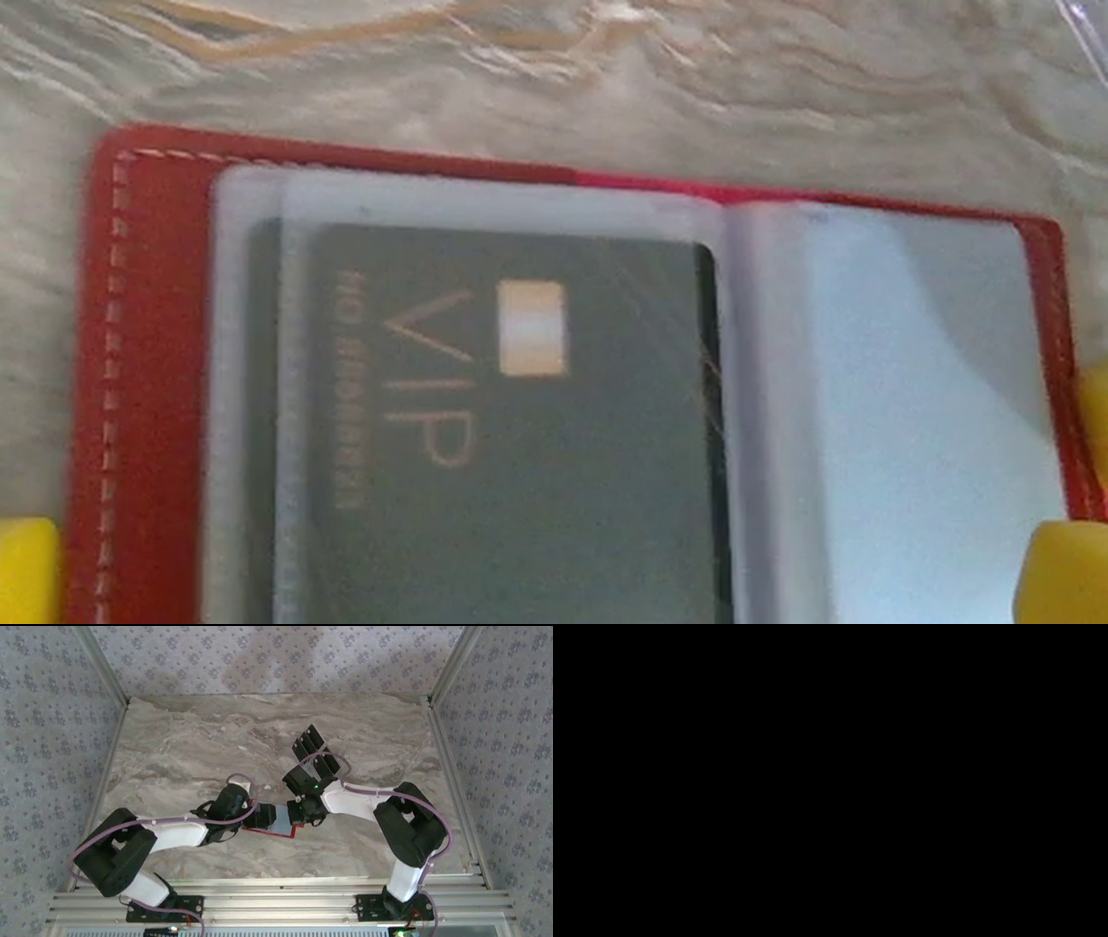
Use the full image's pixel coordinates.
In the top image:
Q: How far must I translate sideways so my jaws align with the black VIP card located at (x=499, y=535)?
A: left 0.5 cm
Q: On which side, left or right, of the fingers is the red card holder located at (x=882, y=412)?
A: right
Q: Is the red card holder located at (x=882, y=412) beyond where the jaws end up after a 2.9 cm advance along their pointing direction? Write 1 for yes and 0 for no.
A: 1
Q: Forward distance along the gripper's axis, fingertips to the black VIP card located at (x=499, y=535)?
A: 1.2 cm
